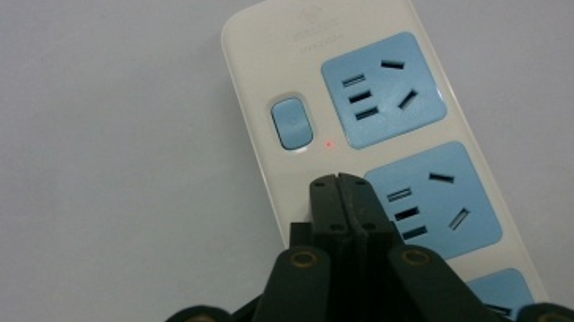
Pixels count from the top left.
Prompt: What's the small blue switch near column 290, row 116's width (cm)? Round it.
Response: That'd be about 1 centimeter.

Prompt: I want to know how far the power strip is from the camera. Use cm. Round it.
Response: Roughly 12 centimeters.

